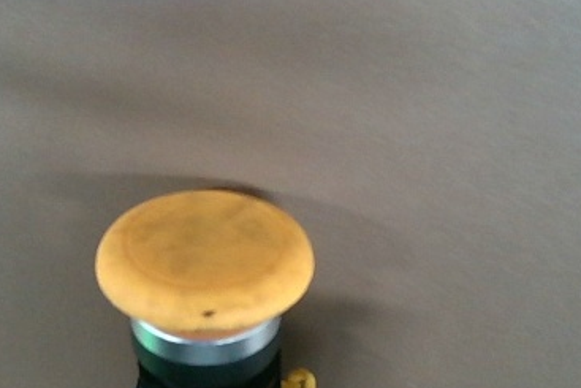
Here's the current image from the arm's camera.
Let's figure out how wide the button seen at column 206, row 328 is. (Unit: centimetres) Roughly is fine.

Around 4 cm

